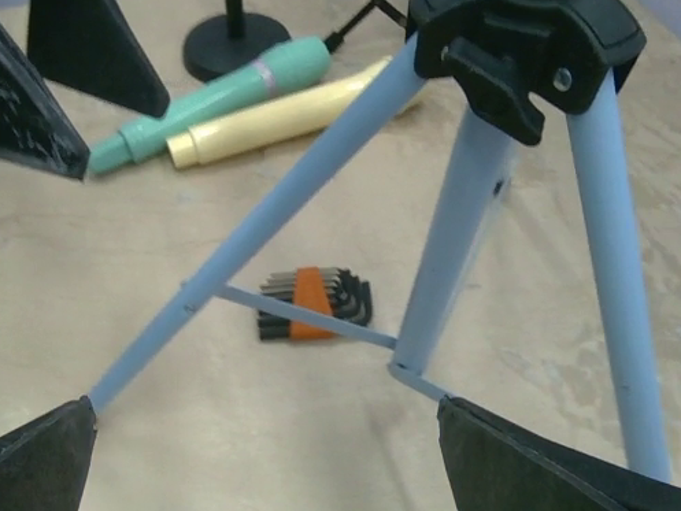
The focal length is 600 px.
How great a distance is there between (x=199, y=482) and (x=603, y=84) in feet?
0.96

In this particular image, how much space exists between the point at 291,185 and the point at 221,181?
28.3 cm

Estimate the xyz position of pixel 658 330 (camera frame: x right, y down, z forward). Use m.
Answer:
(0.215, 0.052, 0.427)

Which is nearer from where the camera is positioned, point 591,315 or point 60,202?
point 591,315

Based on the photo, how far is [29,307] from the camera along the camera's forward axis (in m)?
0.40

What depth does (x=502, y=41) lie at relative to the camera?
0.17 meters

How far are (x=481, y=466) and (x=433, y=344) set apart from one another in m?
0.21

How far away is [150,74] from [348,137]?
0.452 feet

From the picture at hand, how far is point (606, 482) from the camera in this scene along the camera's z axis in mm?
88

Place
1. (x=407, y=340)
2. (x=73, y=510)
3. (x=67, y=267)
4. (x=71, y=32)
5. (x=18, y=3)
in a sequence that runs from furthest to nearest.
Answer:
1. (x=18, y=3)
2. (x=67, y=267)
3. (x=407, y=340)
4. (x=71, y=32)
5. (x=73, y=510)

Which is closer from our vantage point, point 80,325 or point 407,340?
point 407,340

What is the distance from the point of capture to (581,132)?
6.97 inches

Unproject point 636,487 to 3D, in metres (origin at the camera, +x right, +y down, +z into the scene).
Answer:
(0.041, 0.032, 0.087)

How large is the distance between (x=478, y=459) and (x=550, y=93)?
106mm

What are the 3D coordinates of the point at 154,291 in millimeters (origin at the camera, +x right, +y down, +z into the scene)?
(-135, 26, 418)

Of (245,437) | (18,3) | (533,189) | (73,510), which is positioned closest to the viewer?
(73,510)

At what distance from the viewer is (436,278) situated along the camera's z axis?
28.0 cm

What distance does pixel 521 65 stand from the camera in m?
0.17

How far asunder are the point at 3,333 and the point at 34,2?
230 millimetres

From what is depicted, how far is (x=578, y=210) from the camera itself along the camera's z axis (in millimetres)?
492

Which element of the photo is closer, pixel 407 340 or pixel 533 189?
pixel 407 340

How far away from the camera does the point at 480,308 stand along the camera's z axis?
0.43m

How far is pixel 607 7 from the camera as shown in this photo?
0.16 m
